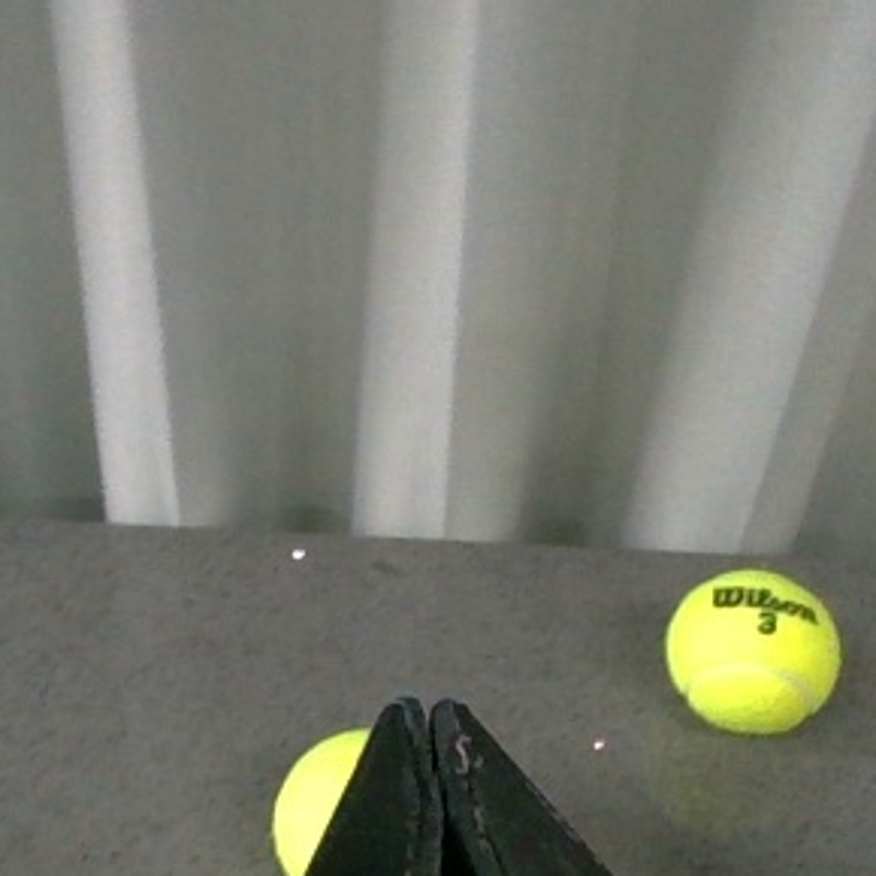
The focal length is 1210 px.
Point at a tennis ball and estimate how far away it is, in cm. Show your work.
Pixel: (753, 641)
Edge pixels: (669, 652), (838, 652)
Span in pixels = 838 - 669 = 169 px
Real span ~ 6.7 cm
Distance = focal length * real span / span in pixels = 1210 * 6.7 / 169 = 48.0 cm
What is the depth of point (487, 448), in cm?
59.3
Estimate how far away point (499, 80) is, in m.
0.480
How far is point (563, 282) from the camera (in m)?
0.548
